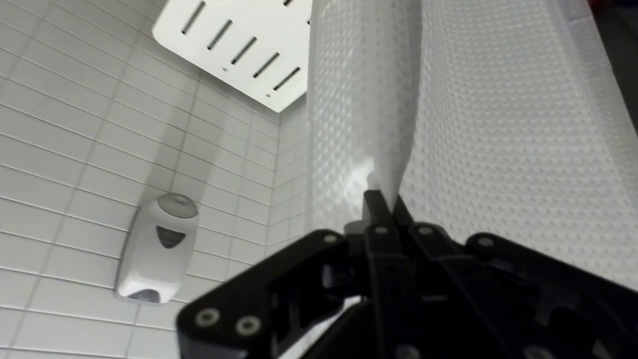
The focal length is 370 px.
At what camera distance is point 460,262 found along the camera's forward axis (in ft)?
0.336

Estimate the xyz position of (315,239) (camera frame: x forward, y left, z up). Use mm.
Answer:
(119, 2, -19)

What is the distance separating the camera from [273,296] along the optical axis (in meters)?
0.095

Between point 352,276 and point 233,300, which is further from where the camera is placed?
point 352,276

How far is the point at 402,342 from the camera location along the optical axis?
7.1 centimetres

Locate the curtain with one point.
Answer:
(503, 110)

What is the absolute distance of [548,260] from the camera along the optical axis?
11.1 cm

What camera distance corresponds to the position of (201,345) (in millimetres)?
79

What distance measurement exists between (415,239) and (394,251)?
0.014 meters

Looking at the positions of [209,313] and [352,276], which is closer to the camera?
[209,313]

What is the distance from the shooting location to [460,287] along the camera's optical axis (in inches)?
3.62

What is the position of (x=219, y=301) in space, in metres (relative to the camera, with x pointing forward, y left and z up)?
(0.091, 0.025, -0.030)

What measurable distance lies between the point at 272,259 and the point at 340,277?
0.092ft

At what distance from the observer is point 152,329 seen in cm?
54.2

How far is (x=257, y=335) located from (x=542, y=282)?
0.081 metres

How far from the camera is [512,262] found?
112mm
